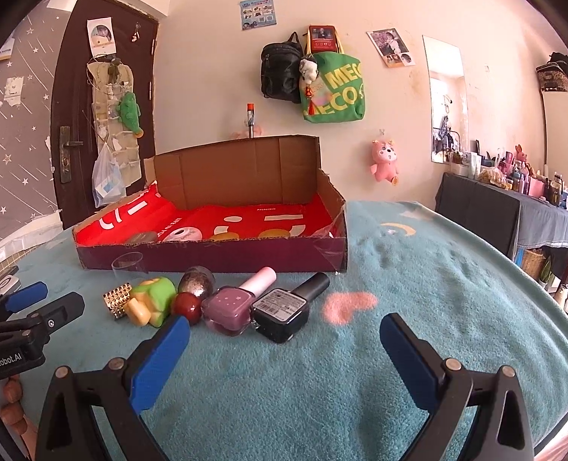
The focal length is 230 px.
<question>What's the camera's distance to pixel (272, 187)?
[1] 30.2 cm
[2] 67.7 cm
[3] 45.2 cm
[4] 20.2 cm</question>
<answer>[3] 45.2 cm</answer>
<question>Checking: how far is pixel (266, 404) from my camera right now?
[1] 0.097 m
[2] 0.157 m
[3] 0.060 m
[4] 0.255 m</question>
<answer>[1] 0.097 m</answer>
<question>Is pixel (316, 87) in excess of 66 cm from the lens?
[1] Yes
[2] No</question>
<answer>[1] Yes</answer>
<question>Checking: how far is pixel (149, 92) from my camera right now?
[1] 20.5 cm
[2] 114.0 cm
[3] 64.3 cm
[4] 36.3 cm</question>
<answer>[2] 114.0 cm</answer>
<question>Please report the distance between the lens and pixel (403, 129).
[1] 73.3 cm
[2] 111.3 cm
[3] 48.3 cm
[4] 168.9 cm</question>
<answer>[2] 111.3 cm</answer>
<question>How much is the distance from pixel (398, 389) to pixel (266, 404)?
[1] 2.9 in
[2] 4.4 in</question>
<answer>[1] 2.9 in</answer>
